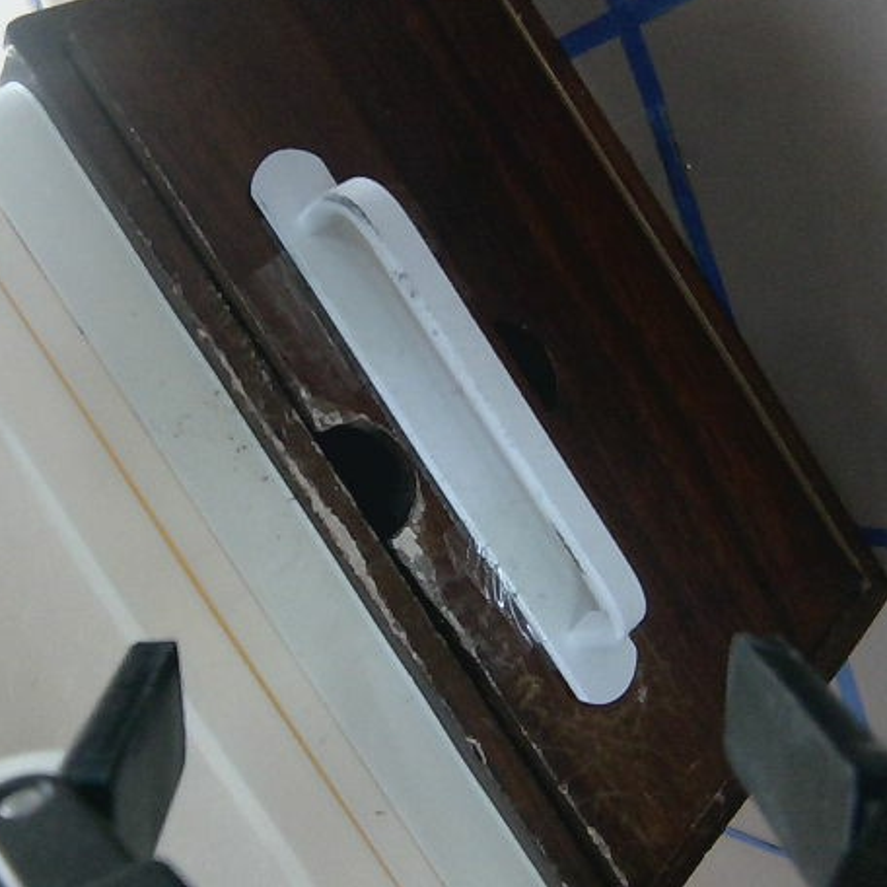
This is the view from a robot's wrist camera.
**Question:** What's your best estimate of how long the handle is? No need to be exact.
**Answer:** 20 cm.

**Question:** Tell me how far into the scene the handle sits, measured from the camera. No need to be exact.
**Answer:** 28 cm.

